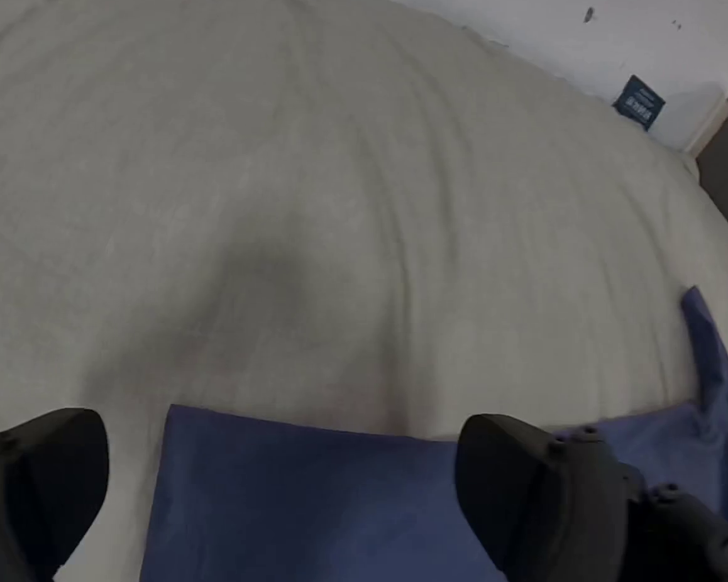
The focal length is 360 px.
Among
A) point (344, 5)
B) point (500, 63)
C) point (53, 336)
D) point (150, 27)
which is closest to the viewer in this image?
point (53, 336)

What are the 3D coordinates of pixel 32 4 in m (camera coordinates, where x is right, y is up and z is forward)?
(-0.427, 0.382, 0.219)

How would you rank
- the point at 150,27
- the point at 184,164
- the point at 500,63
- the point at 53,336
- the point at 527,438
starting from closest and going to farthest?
the point at 527,438
the point at 53,336
the point at 184,164
the point at 150,27
the point at 500,63

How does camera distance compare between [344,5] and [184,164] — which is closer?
[184,164]

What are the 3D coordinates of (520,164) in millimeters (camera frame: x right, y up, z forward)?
(153, 112, 310)

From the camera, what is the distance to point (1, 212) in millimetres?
122

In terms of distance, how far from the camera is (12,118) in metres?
0.146

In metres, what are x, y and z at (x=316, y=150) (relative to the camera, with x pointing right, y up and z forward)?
(-0.029, 0.092, 0.220)

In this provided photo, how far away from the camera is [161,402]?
12.5 centimetres

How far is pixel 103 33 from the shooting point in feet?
0.733

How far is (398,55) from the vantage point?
0.361 metres

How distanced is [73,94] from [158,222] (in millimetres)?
155

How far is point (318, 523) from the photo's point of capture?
12.3 cm

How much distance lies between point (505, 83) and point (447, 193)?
348 millimetres

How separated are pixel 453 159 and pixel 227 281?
0.660 feet

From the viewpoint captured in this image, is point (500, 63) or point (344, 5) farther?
point (500, 63)

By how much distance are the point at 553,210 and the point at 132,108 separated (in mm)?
349

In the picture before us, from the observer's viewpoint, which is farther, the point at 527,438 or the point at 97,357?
the point at 97,357

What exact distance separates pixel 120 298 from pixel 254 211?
3.29 inches

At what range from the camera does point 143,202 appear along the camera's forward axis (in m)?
0.161

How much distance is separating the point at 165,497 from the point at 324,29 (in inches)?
17.98

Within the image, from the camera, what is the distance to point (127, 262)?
14.4 cm

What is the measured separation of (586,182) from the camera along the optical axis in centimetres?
35.8
